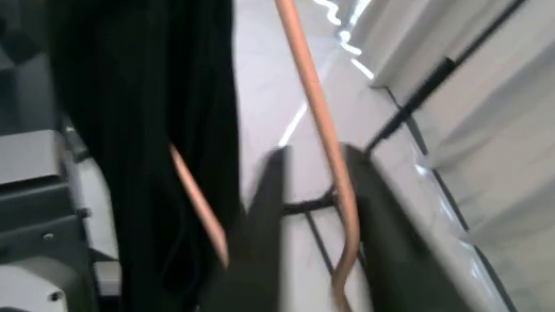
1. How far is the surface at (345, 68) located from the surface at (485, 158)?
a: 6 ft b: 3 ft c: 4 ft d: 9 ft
b: 3 ft
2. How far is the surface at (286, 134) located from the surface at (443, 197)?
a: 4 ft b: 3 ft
b: 3 ft
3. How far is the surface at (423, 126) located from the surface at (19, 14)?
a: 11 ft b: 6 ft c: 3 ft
b: 6 ft
